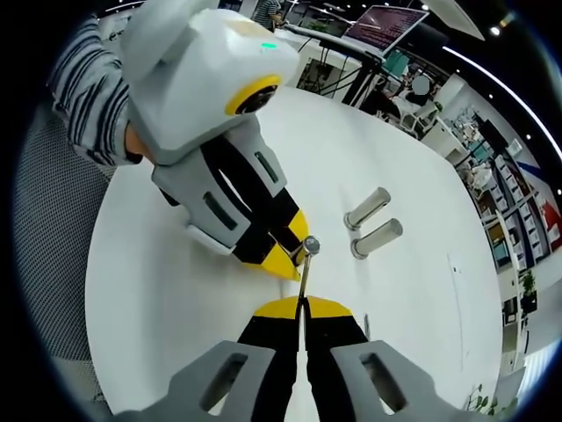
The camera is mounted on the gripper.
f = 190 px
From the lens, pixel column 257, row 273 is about 16.2 centimetres away.
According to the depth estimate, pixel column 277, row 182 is 13.6 centimetres from the camera.
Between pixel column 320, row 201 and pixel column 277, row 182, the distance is 10.5 centimetres.
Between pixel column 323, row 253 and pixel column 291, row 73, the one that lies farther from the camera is pixel column 323, row 253.
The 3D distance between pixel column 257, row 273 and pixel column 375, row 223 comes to 17.5 centimetres.
